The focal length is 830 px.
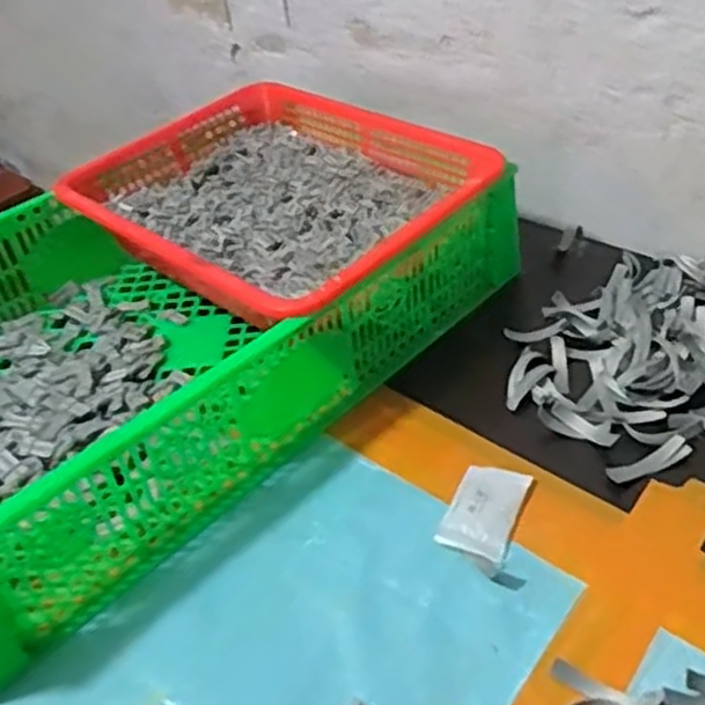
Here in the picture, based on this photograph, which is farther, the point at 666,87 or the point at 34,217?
the point at 34,217

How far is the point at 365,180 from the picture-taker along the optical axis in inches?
26.71

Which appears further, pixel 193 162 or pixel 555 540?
pixel 193 162

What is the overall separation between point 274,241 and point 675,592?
393mm

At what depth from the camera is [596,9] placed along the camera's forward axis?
0.596m

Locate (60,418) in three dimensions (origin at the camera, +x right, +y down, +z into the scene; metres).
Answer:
(-0.185, 0.040, 0.566)

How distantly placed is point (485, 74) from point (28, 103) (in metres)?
0.908

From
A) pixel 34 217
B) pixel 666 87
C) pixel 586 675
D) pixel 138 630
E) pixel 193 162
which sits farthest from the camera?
pixel 193 162

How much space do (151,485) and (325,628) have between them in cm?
13.0

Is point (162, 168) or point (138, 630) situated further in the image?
point (162, 168)

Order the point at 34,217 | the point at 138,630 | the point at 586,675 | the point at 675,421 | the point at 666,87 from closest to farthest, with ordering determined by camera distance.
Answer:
the point at 586,675, the point at 138,630, the point at 675,421, the point at 666,87, the point at 34,217

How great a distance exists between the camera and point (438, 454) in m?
0.536

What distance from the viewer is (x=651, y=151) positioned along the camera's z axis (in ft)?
2.054

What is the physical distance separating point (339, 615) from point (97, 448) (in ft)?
0.500

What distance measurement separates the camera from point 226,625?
466mm

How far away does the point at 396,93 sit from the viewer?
2.533ft

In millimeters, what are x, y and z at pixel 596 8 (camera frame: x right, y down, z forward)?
(185, -261, 595)

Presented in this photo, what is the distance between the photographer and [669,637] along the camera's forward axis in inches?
16.62

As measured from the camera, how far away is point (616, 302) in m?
0.605

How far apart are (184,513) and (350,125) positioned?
365 millimetres

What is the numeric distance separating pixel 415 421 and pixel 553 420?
9.3 centimetres

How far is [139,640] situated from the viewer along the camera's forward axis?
46.6 centimetres

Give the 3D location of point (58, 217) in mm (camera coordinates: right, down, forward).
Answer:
(-229, -108, 674)
